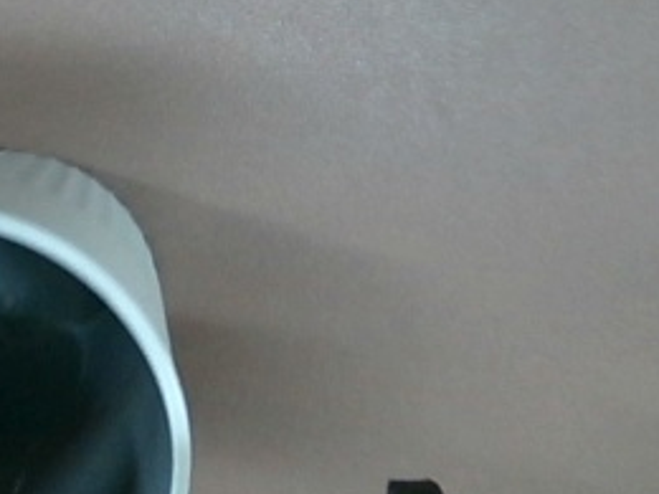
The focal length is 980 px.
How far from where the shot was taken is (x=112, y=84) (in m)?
0.227

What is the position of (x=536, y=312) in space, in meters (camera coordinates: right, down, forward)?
(0.050, 0.016, 0.259)

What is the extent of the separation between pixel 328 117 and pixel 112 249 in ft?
0.243

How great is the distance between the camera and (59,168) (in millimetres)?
221

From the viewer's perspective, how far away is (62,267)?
0.762 feet

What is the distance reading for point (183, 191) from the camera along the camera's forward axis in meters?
0.236

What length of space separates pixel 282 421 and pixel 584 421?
0.253 feet

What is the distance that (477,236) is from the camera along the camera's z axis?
252mm

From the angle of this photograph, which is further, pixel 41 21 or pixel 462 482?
pixel 462 482

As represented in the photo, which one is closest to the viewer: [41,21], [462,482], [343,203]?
[41,21]

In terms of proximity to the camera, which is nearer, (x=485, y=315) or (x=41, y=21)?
(x=41, y=21)

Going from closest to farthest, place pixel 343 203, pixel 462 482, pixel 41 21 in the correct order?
pixel 41 21, pixel 343 203, pixel 462 482

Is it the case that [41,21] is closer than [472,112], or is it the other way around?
[41,21]

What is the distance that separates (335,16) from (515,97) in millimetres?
48

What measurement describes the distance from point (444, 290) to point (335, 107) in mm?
53

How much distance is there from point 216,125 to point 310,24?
33 millimetres

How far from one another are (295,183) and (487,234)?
0.050m

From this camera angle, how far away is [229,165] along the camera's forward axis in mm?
237

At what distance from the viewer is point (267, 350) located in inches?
9.81

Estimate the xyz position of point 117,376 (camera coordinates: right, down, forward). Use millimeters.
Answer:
(-51, 31, 234)

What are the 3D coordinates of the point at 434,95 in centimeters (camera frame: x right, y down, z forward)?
(2.5, -3.7, 24.2)

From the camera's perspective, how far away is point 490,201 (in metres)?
0.251

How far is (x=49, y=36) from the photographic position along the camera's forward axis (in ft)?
0.729
